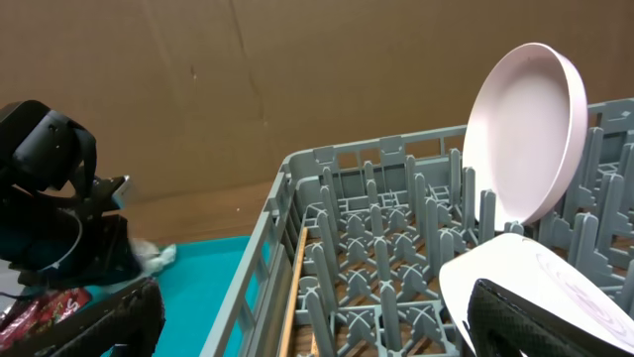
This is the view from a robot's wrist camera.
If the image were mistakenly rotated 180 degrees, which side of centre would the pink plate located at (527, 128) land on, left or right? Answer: left
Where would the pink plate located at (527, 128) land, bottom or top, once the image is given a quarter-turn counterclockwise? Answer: top
